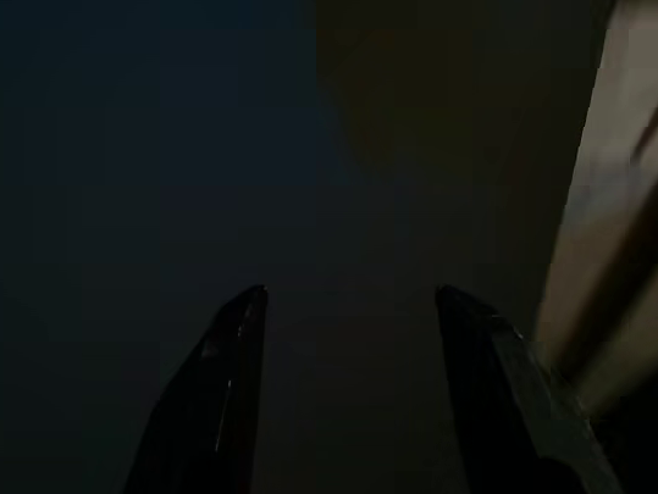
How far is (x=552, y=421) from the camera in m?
0.070

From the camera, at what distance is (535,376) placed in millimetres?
77

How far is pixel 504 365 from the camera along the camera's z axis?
0.078m

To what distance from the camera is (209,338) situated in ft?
0.293

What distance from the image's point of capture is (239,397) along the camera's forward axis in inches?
3.32

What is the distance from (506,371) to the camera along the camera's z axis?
0.077m

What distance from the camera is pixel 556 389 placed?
0.251 ft

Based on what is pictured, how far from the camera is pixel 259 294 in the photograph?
0.361 feet
